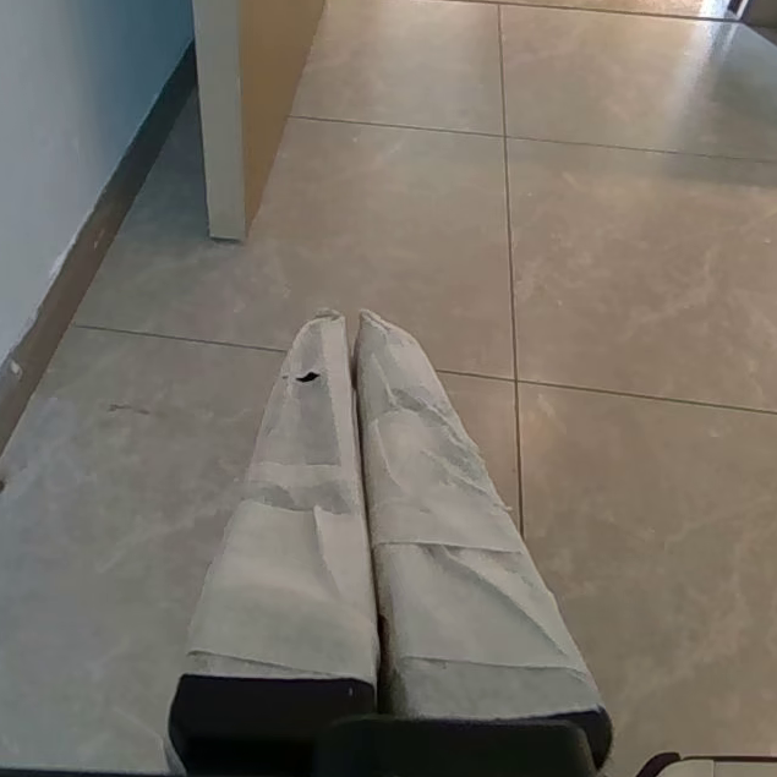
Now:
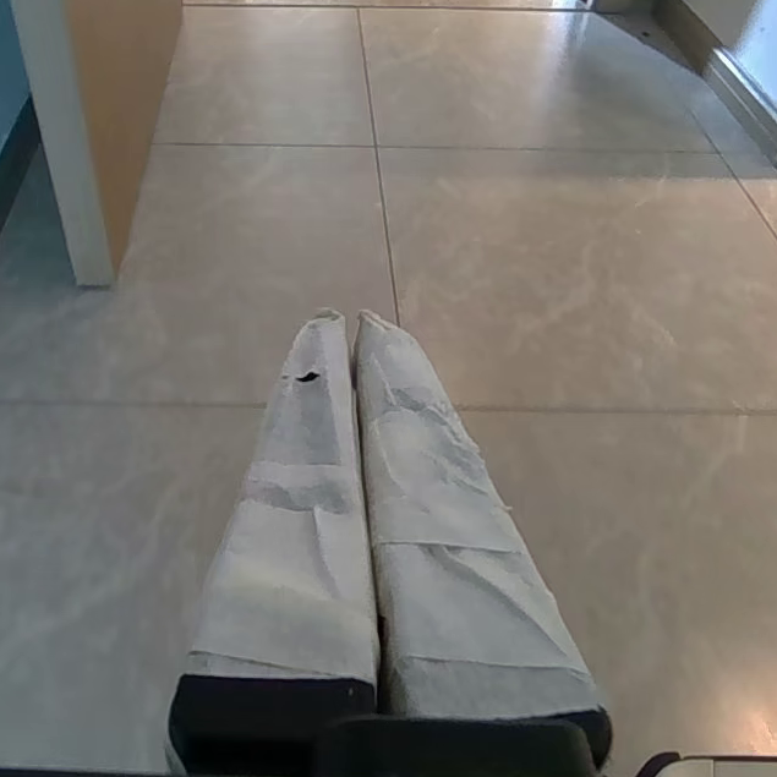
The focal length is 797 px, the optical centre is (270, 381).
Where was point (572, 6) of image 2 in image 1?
[720, 16]
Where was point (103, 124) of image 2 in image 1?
[253, 86]
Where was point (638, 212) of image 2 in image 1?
[768, 221]
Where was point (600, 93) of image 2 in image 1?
[740, 103]
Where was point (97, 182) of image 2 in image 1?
[242, 139]
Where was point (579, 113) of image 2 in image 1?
[716, 120]
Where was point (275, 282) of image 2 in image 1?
[396, 252]
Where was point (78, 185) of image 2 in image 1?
[225, 140]
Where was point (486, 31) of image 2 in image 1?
[627, 34]
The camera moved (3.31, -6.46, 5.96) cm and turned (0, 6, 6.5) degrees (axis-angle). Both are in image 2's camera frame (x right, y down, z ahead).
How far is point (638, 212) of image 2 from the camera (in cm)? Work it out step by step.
Match in image 1: (768, 221)
Lens distortion: small
Without the rotation = (768, 221) rotated by (0, -6, -6.5) degrees = (639, 182)
Disparity in y = 182 - 212 = -30 px
Pixels from centre = 182 - 381 = -199 px
Depth = (focal length * move down - pixels from centre * move ahead) / disparity = (797 * (-6.46) - (-199) * 5.96) / (-30) = (-5148.62 - (-1186.04)) / (-30) = -3962.58 / (-30) = 132.1 cm
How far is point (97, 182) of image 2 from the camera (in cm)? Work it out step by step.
Match in image 1: (242, 139)
Lens distortion: small
Without the rotation = (242, 139) rotated by (0, -6, -6.5) degrees = (130, 146)
Disparity in y = 146 - 182 = -36 px
Pixels from centre = 146 - 381 = -235 px
Depth = (focal length * move down - pixels from centre * move ahead) / disparity = (797 * (-6.46) - (-235) * 5.96) / (-36) = (-5148.62 - (-1400.6)) / (-36) = -3748.02 / (-36) = 104.1 cm
